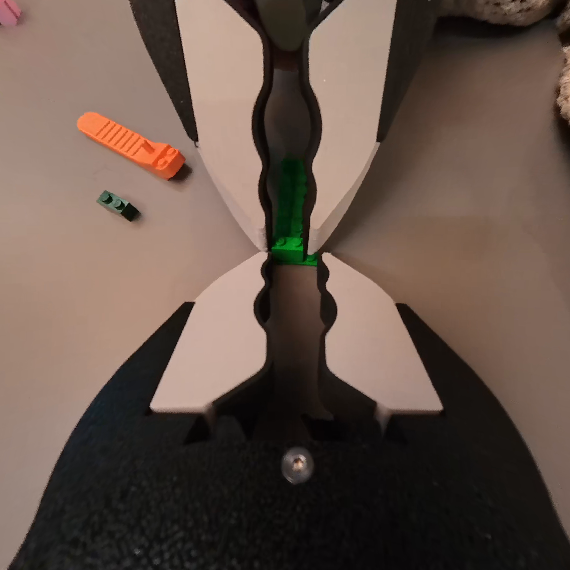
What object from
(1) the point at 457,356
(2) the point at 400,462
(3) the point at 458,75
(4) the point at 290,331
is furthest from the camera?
(3) the point at 458,75

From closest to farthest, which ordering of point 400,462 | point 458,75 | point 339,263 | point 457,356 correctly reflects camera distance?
point 400,462 → point 457,356 → point 339,263 → point 458,75

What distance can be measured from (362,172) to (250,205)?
47 millimetres

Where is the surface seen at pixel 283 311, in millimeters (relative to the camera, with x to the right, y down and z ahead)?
(0, 14, 141)

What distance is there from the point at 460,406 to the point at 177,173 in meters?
0.173

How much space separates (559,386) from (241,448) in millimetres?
161

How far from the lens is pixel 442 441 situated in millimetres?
57

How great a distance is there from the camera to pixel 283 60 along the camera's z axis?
12.1 cm

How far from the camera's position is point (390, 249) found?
148 mm

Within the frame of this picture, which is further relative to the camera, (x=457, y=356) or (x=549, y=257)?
(x=549, y=257)

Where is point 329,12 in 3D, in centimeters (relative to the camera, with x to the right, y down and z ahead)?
(1.4, -8.3, 7.9)

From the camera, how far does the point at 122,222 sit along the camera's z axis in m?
0.155

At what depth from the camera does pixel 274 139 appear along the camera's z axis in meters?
0.166

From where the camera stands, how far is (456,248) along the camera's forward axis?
147 millimetres

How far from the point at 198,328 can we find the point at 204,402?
0.026 meters

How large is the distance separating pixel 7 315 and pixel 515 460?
0.679 feet

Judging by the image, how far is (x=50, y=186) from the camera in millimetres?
161

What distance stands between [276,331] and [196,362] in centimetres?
6.6

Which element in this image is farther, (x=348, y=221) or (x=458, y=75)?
(x=458, y=75)

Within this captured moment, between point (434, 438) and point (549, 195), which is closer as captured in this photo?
point (434, 438)

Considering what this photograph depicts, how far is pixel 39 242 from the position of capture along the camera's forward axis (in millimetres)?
152

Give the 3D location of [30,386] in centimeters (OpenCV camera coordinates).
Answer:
(-12.0, 4.7, 13.5)

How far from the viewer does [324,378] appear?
0.073m
